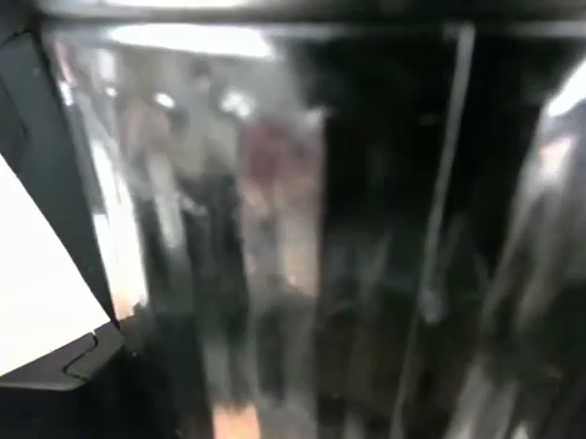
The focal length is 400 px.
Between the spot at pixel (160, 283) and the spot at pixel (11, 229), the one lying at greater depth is the spot at pixel (11, 229).
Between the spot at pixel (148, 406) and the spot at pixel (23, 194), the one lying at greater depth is the spot at pixel (23, 194).
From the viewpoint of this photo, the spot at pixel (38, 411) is 0.048 meters away.
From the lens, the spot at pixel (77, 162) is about 0.055 meters away.
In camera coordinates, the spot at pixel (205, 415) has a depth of 0.068 meters.
